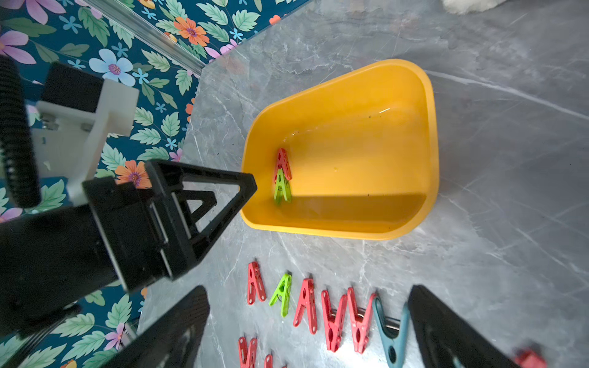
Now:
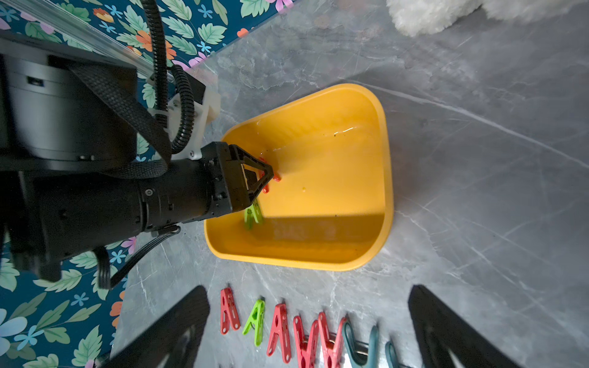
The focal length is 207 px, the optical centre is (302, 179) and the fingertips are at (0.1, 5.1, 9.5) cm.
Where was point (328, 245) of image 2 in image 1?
[359, 222]
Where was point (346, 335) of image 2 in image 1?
[376, 310]
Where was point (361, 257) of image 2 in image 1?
[393, 231]
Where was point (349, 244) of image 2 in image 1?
[381, 223]
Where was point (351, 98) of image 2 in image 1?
[393, 76]
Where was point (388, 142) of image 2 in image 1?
[435, 118]
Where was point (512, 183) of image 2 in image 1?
[567, 164]
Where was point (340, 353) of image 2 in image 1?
[369, 327]
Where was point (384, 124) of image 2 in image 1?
[431, 98]
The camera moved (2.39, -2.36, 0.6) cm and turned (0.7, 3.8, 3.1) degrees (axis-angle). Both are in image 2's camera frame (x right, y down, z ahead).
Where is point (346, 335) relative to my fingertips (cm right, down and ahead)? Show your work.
Match in image 1: (376, 310)
Lens distortion: small
Without the rotation = (376, 310) rotated by (-0.7, -3.8, -3.1) degrees = (368, 307)
Disparity in y = 307 - 335 = -28 px
Pixels from centre = 307 - 179 = 128 px
Depth = (focal length × move down - pixels from centre × move ahead) / disparity = (207 × (-2.36) - 128 × 0.6) / (-28) = (-488.52 - 76.8) / (-28) = -565.32 / (-28) = 20.2 cm
Right of the camera ≈ 4.3 cm
Down from the camera ≈ 14.3 cm
From the fingertips = (right, down, depth) - fingertips = (4.3, 14.3, 20.2) - (0.1, 5.1, 9.5) = (4.2, 9.2, 10.7) cm
Between the fingers? no
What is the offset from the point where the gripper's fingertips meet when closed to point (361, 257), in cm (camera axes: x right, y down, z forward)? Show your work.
Match in image 1: (393, 231)
Lens distortion: small, but non-square pixels can throw off triangulation
Depth ≈ 16.1 cm
Right of the camera ≈ 4.6 cm
Down from the camera ≈ 5.6 cm
From the fingertips = (right, down, depth) - fingertips = (4.6, 5.6, 16.1) - (0.1, 5.1, 9.5) = (4.5, 0.5, 6.6) cm
Between the fingers? no
